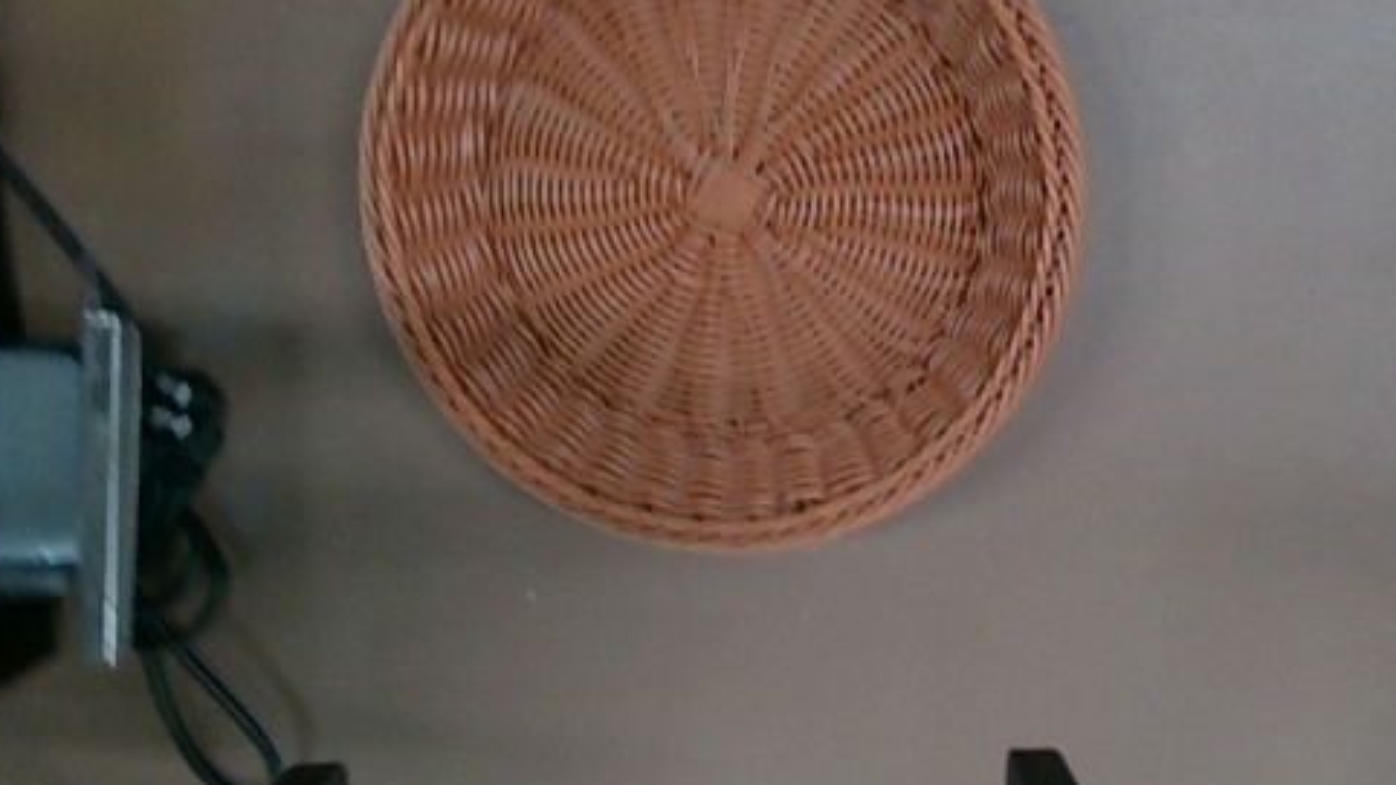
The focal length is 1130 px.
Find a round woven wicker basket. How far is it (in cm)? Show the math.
Position in the image: (725, 154)
Edges: (363, 183), (1081, 183)
Span in the image = 1081 - 363 = 718 px
Physical span ≈ 28.7 cm
Distance = focal length × physical span / span in the image = 1130 × 28.7 / 718 = 45.2 cm
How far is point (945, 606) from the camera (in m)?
0.543
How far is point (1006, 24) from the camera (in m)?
0.427
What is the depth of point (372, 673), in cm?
56.0
